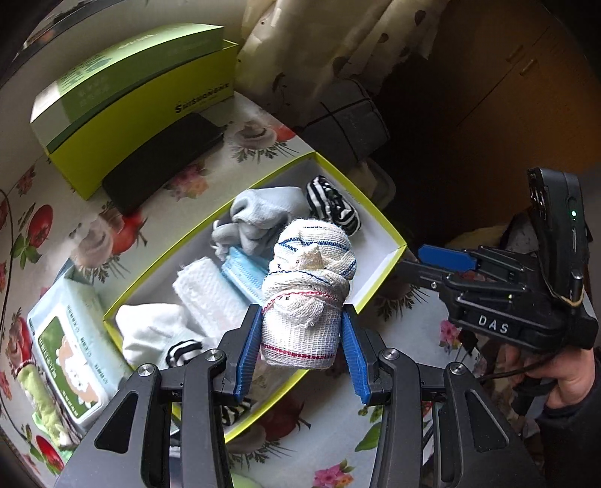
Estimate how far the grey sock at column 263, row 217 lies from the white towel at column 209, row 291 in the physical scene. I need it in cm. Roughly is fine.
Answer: 8cm
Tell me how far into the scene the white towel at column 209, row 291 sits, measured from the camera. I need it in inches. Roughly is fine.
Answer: 7in
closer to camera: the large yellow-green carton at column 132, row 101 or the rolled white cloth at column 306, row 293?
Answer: the rolled white cloth
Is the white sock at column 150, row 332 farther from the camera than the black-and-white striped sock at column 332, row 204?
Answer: nope
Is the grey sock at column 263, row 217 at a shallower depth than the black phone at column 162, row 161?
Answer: yep
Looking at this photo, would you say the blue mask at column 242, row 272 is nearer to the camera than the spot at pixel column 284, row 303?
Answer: nope
